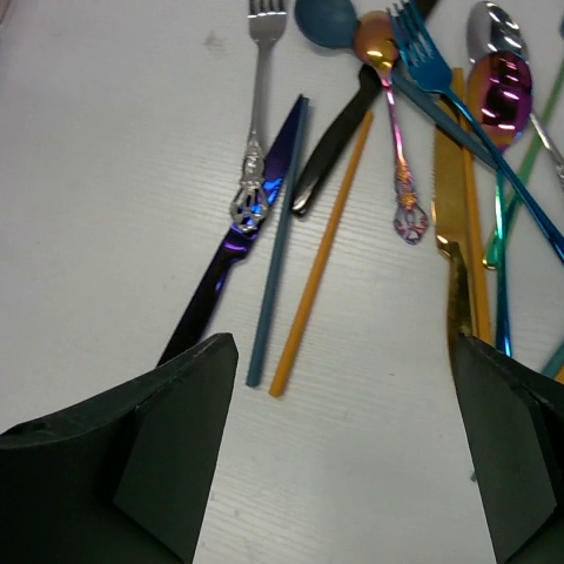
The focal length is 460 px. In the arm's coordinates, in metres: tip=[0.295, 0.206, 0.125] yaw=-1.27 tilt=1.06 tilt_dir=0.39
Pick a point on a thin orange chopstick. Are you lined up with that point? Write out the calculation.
Thin orange chopstick: at (279, 384)
Where the gripper would land, going straight down: (378, 357)
Gap right in the image ≈ -0.058 m
Gap up in the image ≈ -0.015 m
Image right, in the arm's axes = (cos(yaw), sin(yaw)) = (cos(-1.27), sin(-1.27)) = (0.296, -0.955)
Image up, in the arm's axes = (-sin(yaw), cos(yaw)) = (0.955, 0.296)
Move = gap right × image right + gap up × image up = -0.058 × (0.296, -0.955) + (-0.015) × (0.955, 0.296) = (-0.031, 0.051) m
Goal = tip + move = (0.295, 0.206) + (-0.031, 0.051) = (0.264, 0.257) m
Length of the move = √((-0.031)² + 0.051²) = 0.060 m
Lined up (within 0.02 m)? 0.060 ≥ 0.02, so no
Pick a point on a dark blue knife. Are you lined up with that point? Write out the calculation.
Dark blue knife: at (236, 243)
Where the gripper would land, going straight down: (378, 357)
Gap right in the image ≈ -0.088 m
Gap up in the image ≈ 0.072 m
Image right, in the arm's axes = (cos(yaw), sin(yaw)) = (cos(-1.27), sin(-1.27)) = (0.296, -0.955)
Image up, in the arm's axes = (-sin(yaw), cos(yaw)) = (0.955, 0.296)
Move = gap right × image right + gap up × image up = -0.088 × (0.296, -0.955) + 0.072 × (0.955, 0.296) = (0.043, 0.105) m
Goal = tip + move = (0.295, 0.206) + (0.043, 0.105) = (0.338, 0.311) m
Length of the move = √(0.043² + 0.105²) = 0.113 m
Lined up (within 0.02 m)? 0.113 ≥ 0.02, so no
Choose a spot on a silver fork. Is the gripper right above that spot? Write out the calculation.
Silver fork: at (268, 28)
Where the gripper would land, going straight down: (378, 357)
Gap right in the image ≈ -0.071 m
Gap up in the image ≈ 0.225 m
Image right, in the arm's axes = (cos(yaw), sin(yaw)) = (cos(-1.27), sin(-1.27)) = (0.296, -0.955)
Image up, in the arm's axes = (-sin(yaw), cos(yaw)) = (0.955, 0.296)
Move = gap right × image right + gap up × image up = -0.071 × (0.296, -0.955) + 0.225 × (0.955, 0.296) = (0.194, 0.134) m
Goal = tip + move = (0.295, 0.206) + (0.194, 0.134) = (0.489, 0.340) m
Length of the move = √(0.194² + 0.134²) = 0.236 m
Lined up (within 0.02 m)? 0.236 ≥ 0.02, so no
